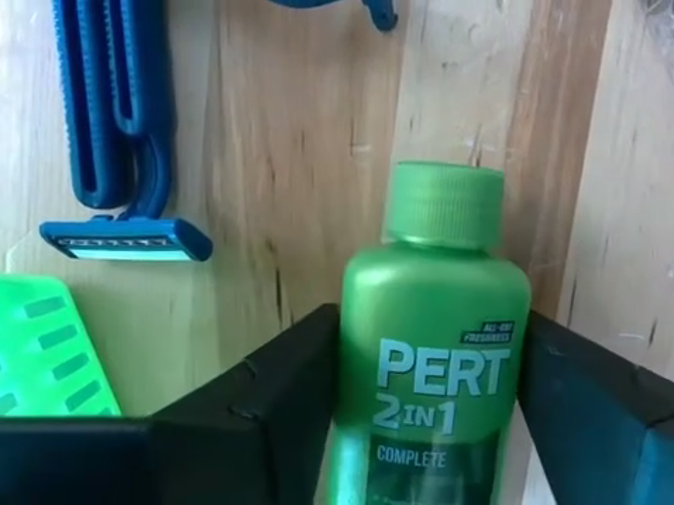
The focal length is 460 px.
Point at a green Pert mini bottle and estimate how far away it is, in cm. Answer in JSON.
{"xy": [433, 295], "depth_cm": 8.4}
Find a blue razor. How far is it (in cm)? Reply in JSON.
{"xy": [112, 27], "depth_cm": 9.8}
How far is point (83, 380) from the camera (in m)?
0.11
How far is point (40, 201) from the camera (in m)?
0.11
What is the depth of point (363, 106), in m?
0.11
